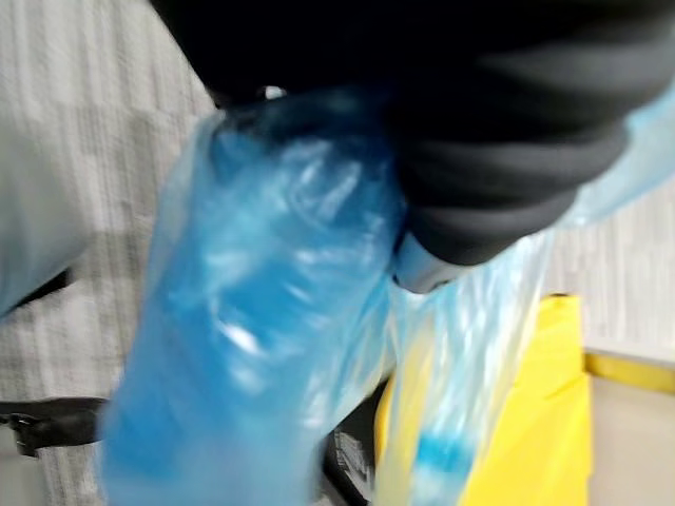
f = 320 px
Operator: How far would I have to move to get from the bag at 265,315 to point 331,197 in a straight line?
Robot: 3.3 centimeters.
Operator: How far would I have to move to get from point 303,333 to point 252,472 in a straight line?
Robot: 4.3 centimeters.
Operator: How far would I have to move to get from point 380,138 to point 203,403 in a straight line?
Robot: 7.9 centimeters.
